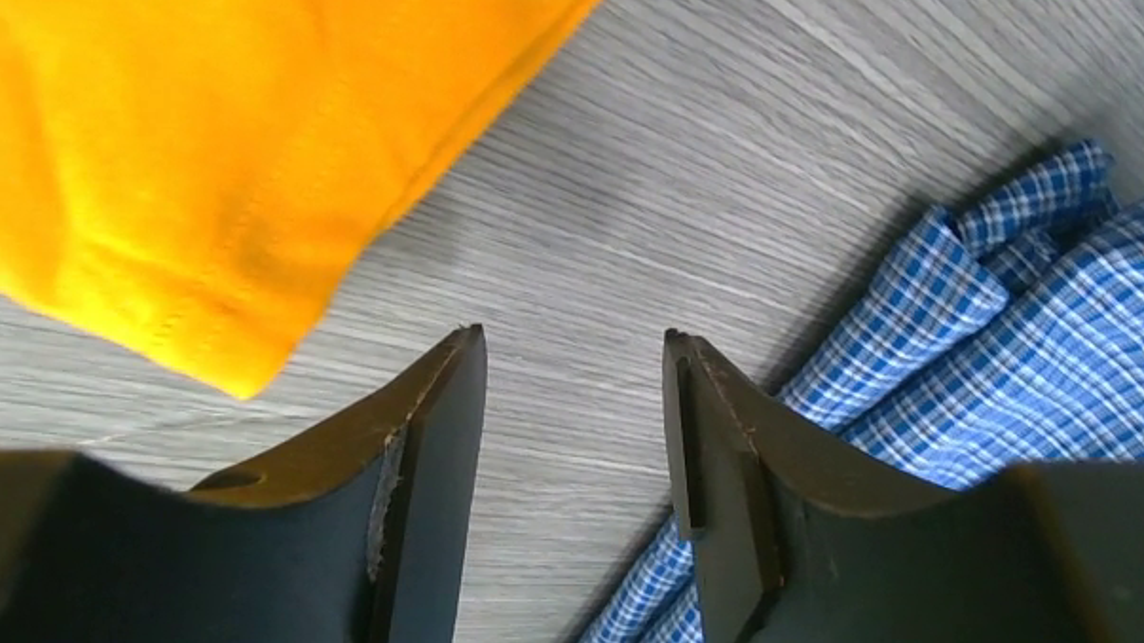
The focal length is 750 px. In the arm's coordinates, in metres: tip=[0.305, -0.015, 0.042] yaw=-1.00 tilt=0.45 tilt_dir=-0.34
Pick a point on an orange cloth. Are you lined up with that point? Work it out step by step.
Orange cloth: at (257, 14)
Where the gripper would land: (533, 267)
Gap right in the image ~ -0.045 m
Gap up in the image ~ 0.065 m
Image right, in the arm's axes = (cos(yaw), sin(yaw)) = (cos(-1.00), sin(-1.00)) = (0.540, -0.841)
Image up, in the arm's axes = (-sin(yaw), cos(yaw)) = (0.841, 0.540)
Move = gap right * image right + gap up * image up = -0.045 * (0.540, -0.841) + 0.065 * (0.841, 0.540) = (0.030, 0.073) m
New position = tip + move = (0.305, -0.015) + (0.030, 0.073) = (0.335, 0.058) m
Distance to move = sqrt(0.030**2 + 0.073**2) = 0.079 m
Lined up (within 0.02 m)? 0.079 >= 0.02, so no
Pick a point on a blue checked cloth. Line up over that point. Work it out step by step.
Blue checked cloth: at (1025, 325)
Where the gripper would land: (533, 267)
Gap right in the image ~ 0.120 m
Gap up in the image ~ -0.022 m
Image right, in the arm's axes = (cos(yaw), sin(yaw)) = (cos(-1.00), sin(-1.00)) = (0.540, -0.841)
Image up, in the arm's axes = (-sin(yaw), cos(yaw)) = (0.841, 0.540)
Move = gap right * image right + gap up * image up = 0.120 * (0.540, -0.841) + (-0.022) * (0.841, 0.540) = (0.046, -0.113) m
New position = tip + move = (0.305, -0.015) + (0.046, -0.113) = (0.351, -0.128) m
Distance to move = sqrt(0.046**2 + (-0.113)**2) = 0.122 m
Lined up before the move (within 0.02 m)? 0.122 >= 0.02, so no
